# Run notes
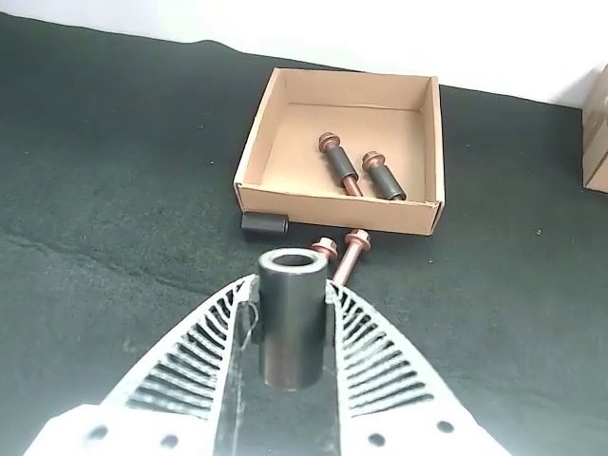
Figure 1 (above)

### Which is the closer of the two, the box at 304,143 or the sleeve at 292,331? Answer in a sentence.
Between the sleeve at 292,331 and the box at 304,143, the nearer to the camera turns out to be the sleeve.

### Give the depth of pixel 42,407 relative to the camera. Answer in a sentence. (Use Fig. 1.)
The image puts pixel 42,407 at a depth of 284mm.

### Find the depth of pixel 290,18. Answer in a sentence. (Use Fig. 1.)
From where the picture was taken, pixel 290,18 is about 450mm away.

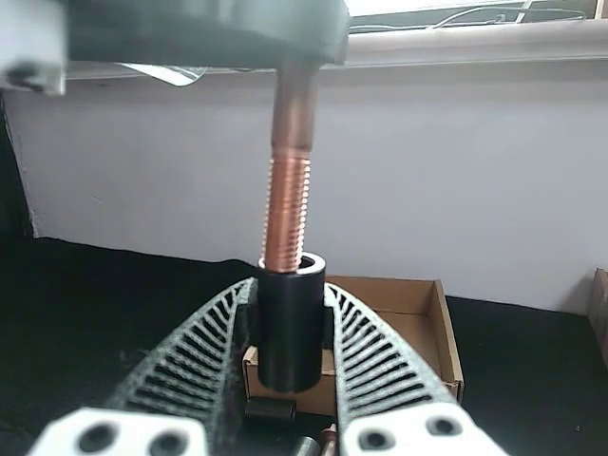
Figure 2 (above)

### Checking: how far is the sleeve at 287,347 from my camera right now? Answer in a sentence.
Along the camera's viewing axis, the sleeve at 287,347 is 125mm out.

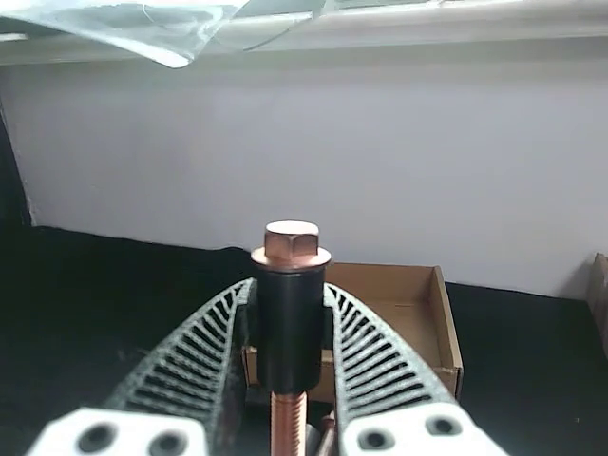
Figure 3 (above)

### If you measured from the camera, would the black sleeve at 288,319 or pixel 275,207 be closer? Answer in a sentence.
Depth-wise, of the black sleeve at 288,319 and pixel 275,207, the nearer is the black sleeve at 288,319.

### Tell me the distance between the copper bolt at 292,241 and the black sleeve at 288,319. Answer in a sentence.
The segment joining the copper bolt at 292,241 and the black sleeve at 288,319 has a length of 22mm.

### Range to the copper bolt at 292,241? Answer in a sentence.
The depth at the copper bolt at 292,241 is 120mm.

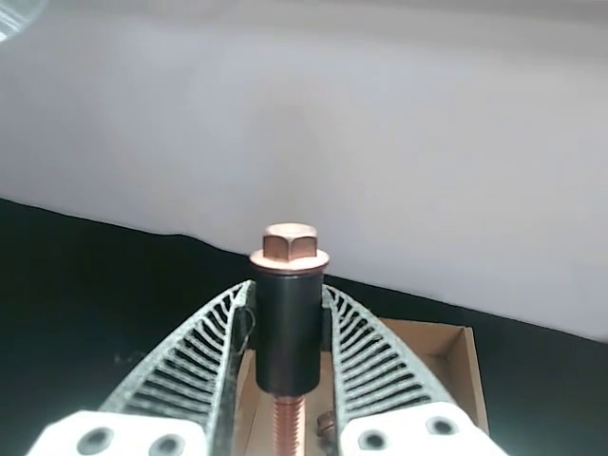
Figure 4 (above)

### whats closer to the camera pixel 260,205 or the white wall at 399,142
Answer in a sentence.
Checking pixel 260,205 against the white wall at 399,142, the one with less depth is the white wall at 399,142.

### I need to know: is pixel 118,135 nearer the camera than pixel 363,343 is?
no

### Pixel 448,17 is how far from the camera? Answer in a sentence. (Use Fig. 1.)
In camera coordinates, pixel 448,17 has a depth of 399mm.

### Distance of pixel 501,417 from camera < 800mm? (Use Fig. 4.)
yes

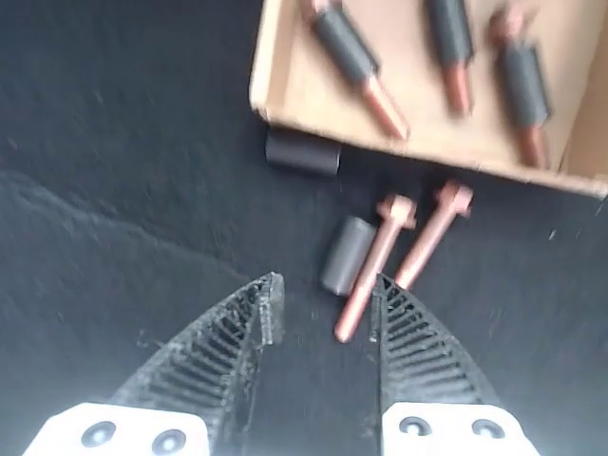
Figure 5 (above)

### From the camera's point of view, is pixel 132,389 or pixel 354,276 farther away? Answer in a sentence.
From the camera's viewpoint, the farther of pixel 354,276 and pixel 132,389 is pixel 354,276.

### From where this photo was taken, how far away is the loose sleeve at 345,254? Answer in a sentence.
Along the camera's viewing axis, the loose sleeve at 345,254 is 219mm out.

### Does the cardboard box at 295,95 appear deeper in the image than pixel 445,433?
yes

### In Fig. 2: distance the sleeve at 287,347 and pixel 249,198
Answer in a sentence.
The vector from the sleeve at 287,347 to pixel 249,198 has a length of 412mm.

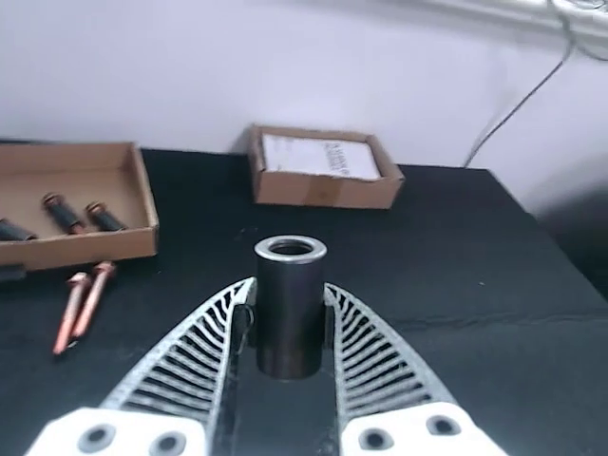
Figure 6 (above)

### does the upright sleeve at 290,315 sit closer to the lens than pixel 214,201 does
yes

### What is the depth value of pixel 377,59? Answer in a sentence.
Looking through the camera, pixel 377,59 is about 542mm away.

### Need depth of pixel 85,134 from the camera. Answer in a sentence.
Pixel 85,134 has a depth from the camera of 555mm.

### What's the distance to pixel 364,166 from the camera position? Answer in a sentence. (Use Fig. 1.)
Along the camera's viewing axis, pixel 364,166 is 379mm out.

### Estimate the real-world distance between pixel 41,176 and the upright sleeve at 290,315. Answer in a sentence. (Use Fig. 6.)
distance from pixel 41,176 to the upright sleeve at 290,315 is roughly 480mm

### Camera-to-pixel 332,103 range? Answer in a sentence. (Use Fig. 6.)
Measured from the camera, pixel 332,103 is 575mm away.

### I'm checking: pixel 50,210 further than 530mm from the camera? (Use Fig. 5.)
no

